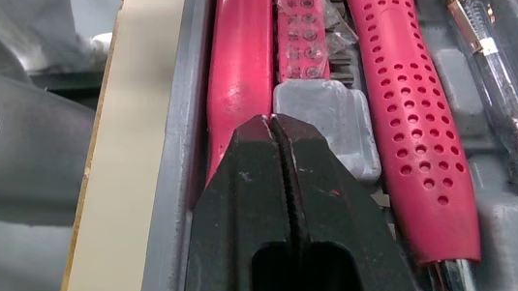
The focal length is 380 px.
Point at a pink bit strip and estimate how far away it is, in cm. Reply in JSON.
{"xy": [305, 48], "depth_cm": 12.3}
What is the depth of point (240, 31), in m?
0.130
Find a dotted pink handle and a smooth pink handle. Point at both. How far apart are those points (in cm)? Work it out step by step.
Dotted pink handle: at (400, 116), depth: about 10.6 cm
Smooth pink handle: at (238, 76), depth: about 12.0 cm
Offset across the image: about 4.7 cm
Depth offset = 12.0 - 10.6 = 1.4 cm
Total distance = sqrt(offset across the image^2 + depth offset^2) = sqrt(4.7^2 + 1.4^2) = 4.9 cm
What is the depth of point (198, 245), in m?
0.058
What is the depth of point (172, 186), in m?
0.103
